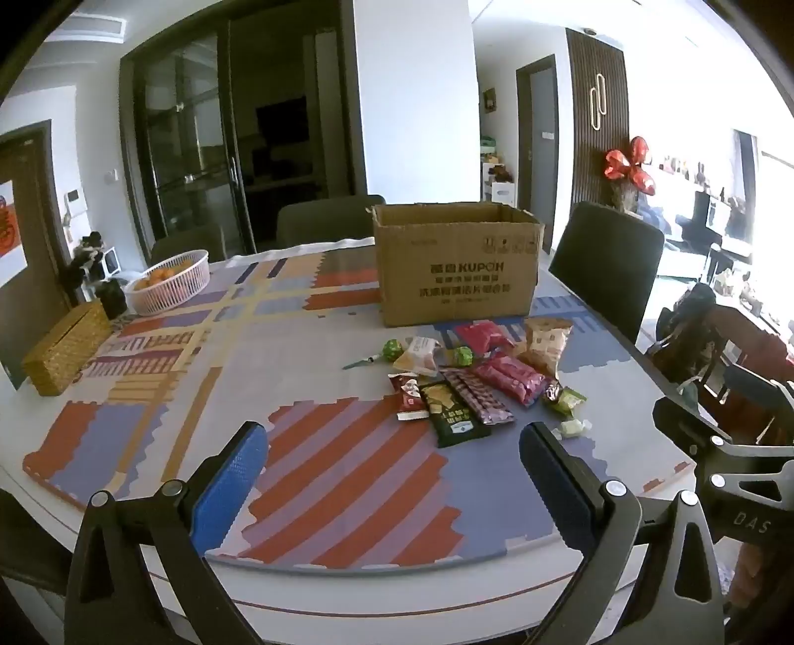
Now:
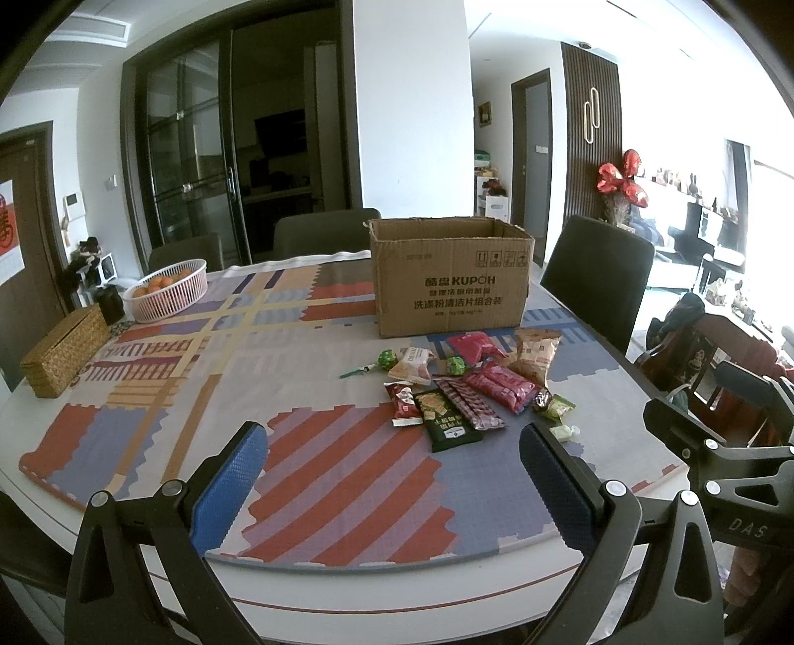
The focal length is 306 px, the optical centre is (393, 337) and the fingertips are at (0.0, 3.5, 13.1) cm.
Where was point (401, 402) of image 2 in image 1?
[406, 395]
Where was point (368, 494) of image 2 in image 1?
[371, 492]
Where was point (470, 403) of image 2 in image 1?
[478, 395]
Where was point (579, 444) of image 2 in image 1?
[591, 439]
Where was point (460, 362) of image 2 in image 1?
[467, 352]
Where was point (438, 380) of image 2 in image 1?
[445, 372]
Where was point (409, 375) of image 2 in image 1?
[415, 366]
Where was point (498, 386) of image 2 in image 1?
[508, 378]
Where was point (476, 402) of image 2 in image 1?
[484, 395]
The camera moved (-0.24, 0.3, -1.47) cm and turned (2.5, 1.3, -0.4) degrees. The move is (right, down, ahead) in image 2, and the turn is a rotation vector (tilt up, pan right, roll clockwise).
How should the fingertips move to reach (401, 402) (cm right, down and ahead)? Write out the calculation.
In image 1: (406, 395)
Lens distortion: small
With the camera's turn undone = (406, 395) rotated by (-2.5, -1.3, 0.4) degrees = (399, 409)
Parallax in y = 409 − 402 = 7 px, too small to triangulate
Depth ≈ 31.9 cm
Right of the camera = (x − centre x) × depth / focal length = (401 − 393) × 31.9 / 306 = 0.8 cm
Down from the camera = (y − centre y) × depth / focal length = (402 − 337) × 31.9 / 306 = 6.8 cm
From the fingertips = (right, down, depth) − fingertips = (0.8, 6.8, 31.9) − (0.0, 3.5, 13.1) = (0.8, 3.3, 18.8) cm
Would closing now pinch that exact spot? no
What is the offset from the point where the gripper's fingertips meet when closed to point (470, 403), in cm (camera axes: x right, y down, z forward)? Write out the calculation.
In image 1: (478, 395)
Lens distortion: small
With the camera's turn undone = (478, 395) rotated by (-2.5, -1.3, 0.4) degrees = (471, 409)
Parallax in y = 409 − 403 = 6 px, too small to triangulate
Depth ≈ 31.2 cm
Right of the camera ≈ 8.2 cm
Down from the camera ≈ 7.0 cm
From the fingertips = (right, down, depth) − fingertips = (8.2, 7.0, 31.2) − (0.0, 3.5, 13.1) = (8.2, 3.5, 18.1) cm
Would closing now pinch that exact spot? no
